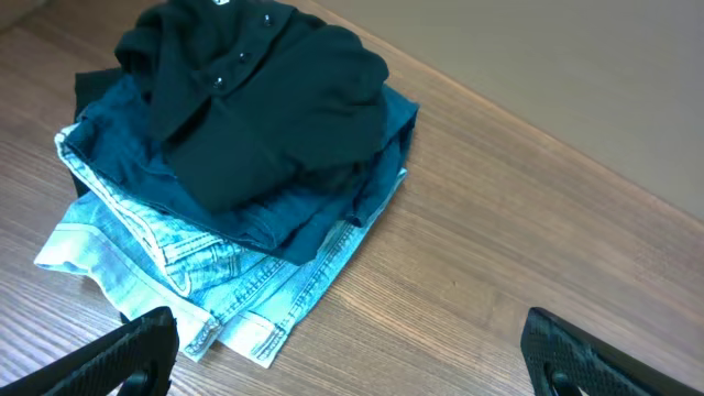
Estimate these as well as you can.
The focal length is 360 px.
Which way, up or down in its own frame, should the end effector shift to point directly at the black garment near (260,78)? Up
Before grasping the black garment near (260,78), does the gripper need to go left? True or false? True
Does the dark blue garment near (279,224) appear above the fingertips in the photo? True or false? True
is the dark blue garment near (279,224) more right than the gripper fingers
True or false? False
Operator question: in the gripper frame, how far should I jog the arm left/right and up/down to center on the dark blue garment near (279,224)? Left by 5.7cm, down by 7.0cm
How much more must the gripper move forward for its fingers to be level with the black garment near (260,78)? 24.1cm
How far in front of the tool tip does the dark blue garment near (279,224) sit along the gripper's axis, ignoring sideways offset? 17.3cm
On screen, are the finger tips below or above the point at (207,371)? Above
